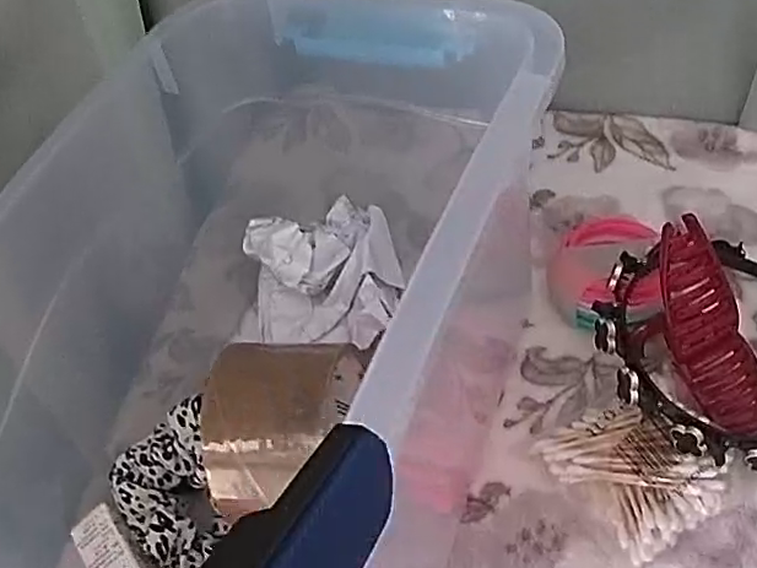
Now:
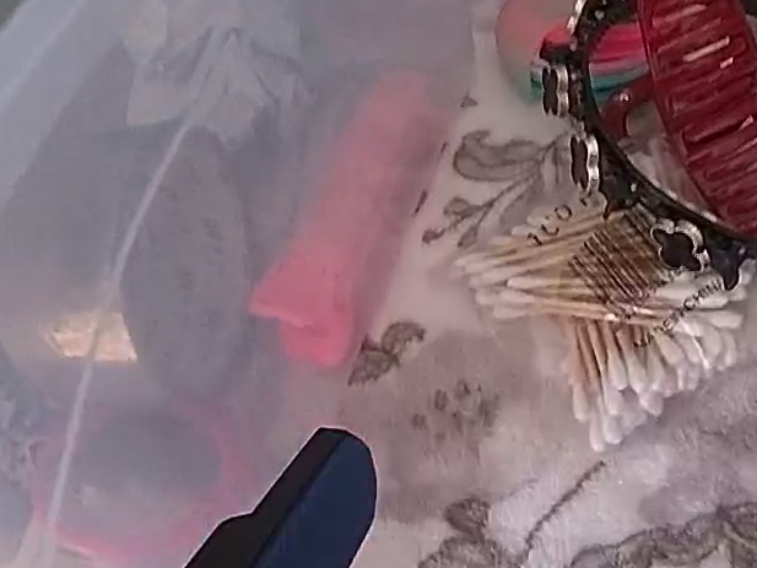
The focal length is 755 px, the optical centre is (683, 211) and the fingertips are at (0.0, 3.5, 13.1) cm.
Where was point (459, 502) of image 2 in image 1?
out of view
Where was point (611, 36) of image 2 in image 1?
[636, 289]
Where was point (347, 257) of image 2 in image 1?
[452, 436]
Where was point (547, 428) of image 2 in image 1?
[600, 553]
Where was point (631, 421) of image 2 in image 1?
[657, 548]
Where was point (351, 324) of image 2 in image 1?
[458, 483]
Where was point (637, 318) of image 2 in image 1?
[659, 484]
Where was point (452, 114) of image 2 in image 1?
[517, 333]
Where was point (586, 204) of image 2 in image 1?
[625, 410]
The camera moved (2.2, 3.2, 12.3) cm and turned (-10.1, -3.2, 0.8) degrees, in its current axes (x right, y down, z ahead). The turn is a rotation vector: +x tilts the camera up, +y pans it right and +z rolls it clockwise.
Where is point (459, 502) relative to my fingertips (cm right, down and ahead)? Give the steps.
Match in image 1: out of view, so can't triangulate
Depth ≈ 19.5 cm
Right of the camera ≈ -6.3 cm
Down from the camera ≈ 8.2 cm
From the fingertips = (right, down, depth) - fingertips = (-6.3, 8.2, 19.5) - (0.0, 3.5, 13.1) = (-6.3, 4.7, 6.4) cm
Between the fingers? no
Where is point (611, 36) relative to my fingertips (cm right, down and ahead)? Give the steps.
Match in image 1: (636, 289)
Lens distortion: small
With the camera's turn undone = (636, 289) rotated by (10.1, 3.2, -0.8) degrees = (679, 156)
Parallax in y = 156 - 36 = 120 px
Pixels from centre = 156 - 211 = -55 px
Depth = (focal length * move down - pixels from centre * move ahead) / parallax = (755 * 3.2 - (-55) * 12.3) / 120 = (2416 - (-676.5)) / 120 = 3092.5 / 120 = 25.8 cm
Right of the camera = (x - centre x) * depth / focal length = (611 - 683) * 25.8 / 755 = -2.5 cm
Down from the camera = (y - centre y) * depth / focal length = (36 - 211) * 25.8 / 755 = -6.0 cm
From the fingertips = (right, down, depth) - fingertips = (-2.5, -6.0, 25.8) - (0.0, 3.5, 13.1) = (-2.5, -9.5, 12.7) cm
Between the fingers? no
